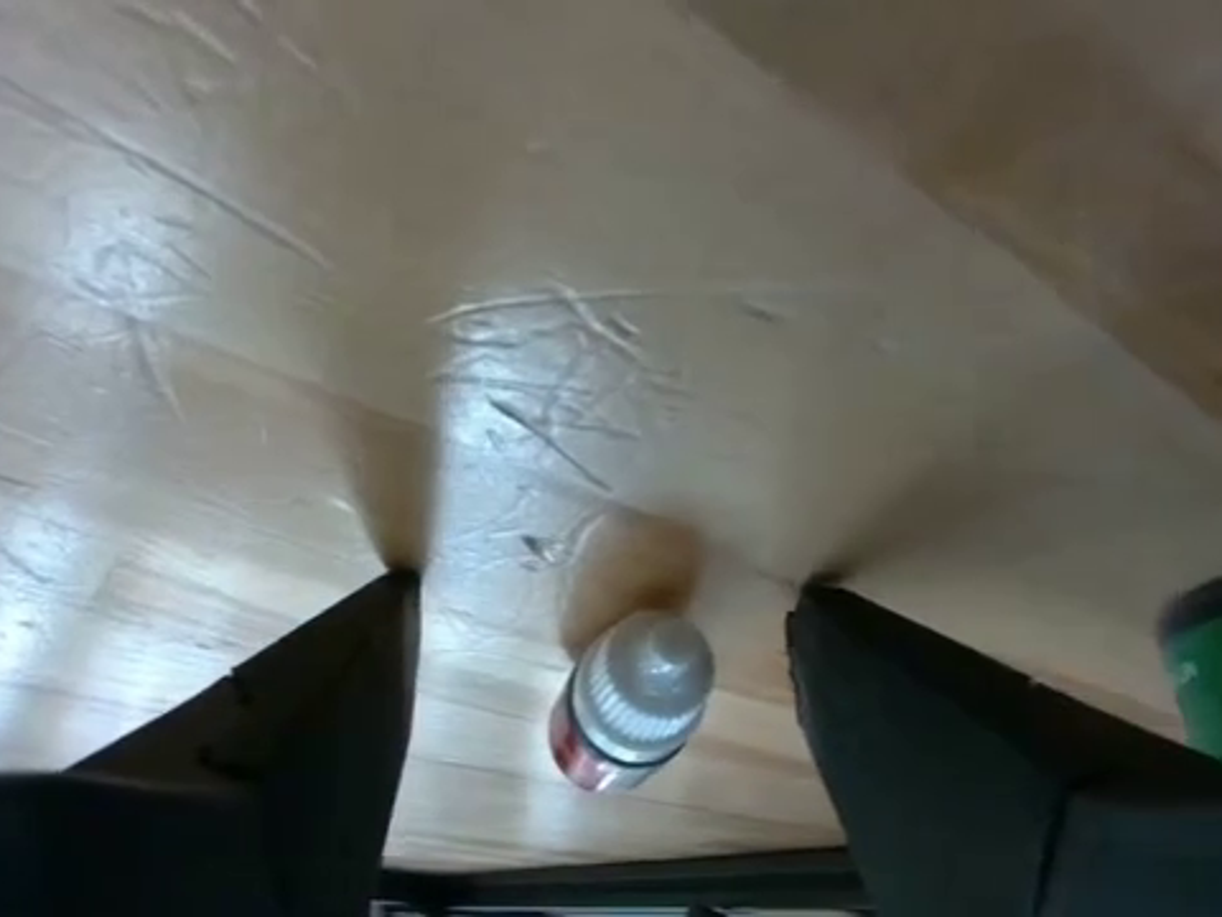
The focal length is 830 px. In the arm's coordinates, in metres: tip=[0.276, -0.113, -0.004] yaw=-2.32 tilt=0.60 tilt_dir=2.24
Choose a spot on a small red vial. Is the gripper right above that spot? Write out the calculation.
Small red vial: pixel (622, 714)
Spot straight below the gripper: (610, 610)
Error right in the image ≈ 0.003 m
Error up in the image ≈ -0.006 m
Image right, in the arm's axes = (cos(yaw), sin(yaw)) = (cos(-2.32), sin(-2.32)) = (-0.681, -0.732)
Image up, in the arm's axes = (-sin(yaw), cos(yaw)) = (0.732, -0.681)
Move = error right × image right + error up × image up = 0.003 × (-0.681, -0.732) + (-0.006) × (0.732, -0.681) = (-0.006, 0.002) m
Goal = tip + move = (0.276, -0.113) + (-0.006, 0.002) = (0.270, -0.111) m
Distance to move = √((-0.006)² + 0.002²) = 0.006 m
Lined up (within 0.02 m)? 0.006 < 0.02, so yes
